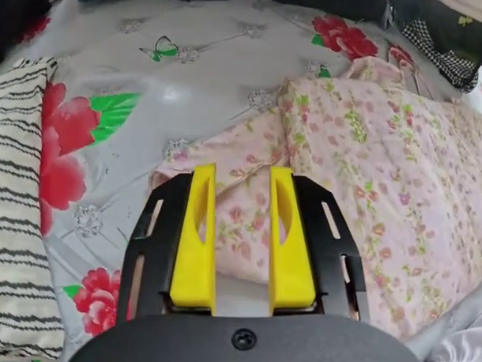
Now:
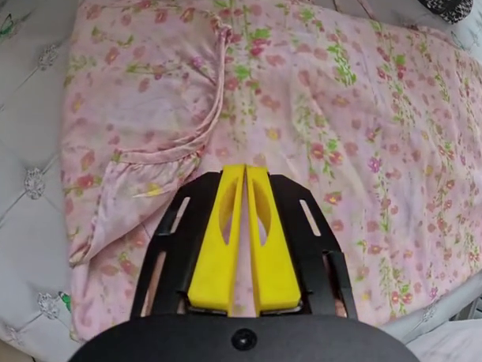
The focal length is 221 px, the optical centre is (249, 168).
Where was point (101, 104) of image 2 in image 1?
[346, 151]
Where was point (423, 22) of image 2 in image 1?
[452, 95]
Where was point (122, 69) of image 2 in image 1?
[348, 127]
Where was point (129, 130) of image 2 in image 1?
[367, 171]
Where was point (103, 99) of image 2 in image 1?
[346, 148]
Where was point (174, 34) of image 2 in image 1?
[366, 108]
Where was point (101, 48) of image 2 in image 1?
[331, 108]
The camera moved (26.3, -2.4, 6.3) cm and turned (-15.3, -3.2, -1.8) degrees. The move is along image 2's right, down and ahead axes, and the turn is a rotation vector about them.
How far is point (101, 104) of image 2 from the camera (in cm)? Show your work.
Match in image 1: (346, 151)
Lens distortion: too large to triangulate
Depth ≈ 16.6 cm
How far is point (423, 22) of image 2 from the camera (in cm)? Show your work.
Match in image 1: (452, 95)
Lens distortion: too large to triangulate
Depth ≈ 25.3 cm
